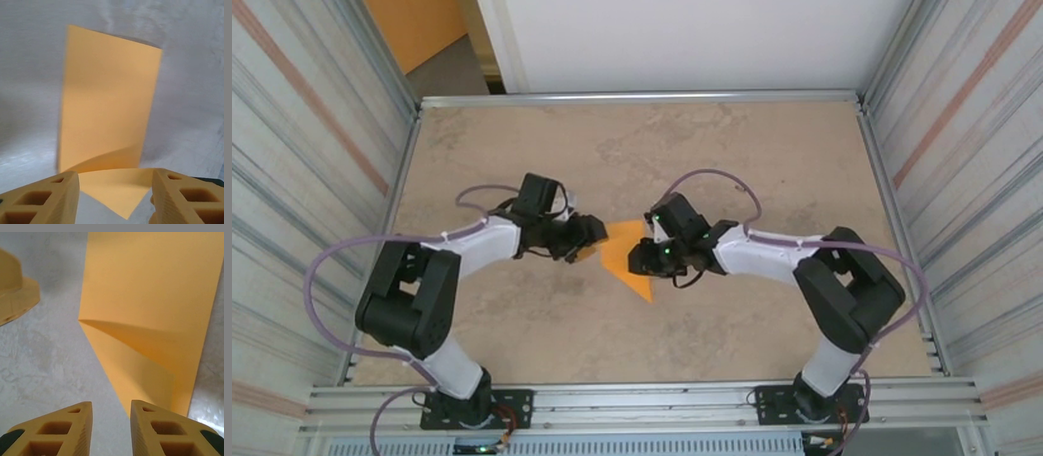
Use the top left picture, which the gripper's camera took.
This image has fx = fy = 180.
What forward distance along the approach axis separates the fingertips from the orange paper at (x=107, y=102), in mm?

About 63mm.

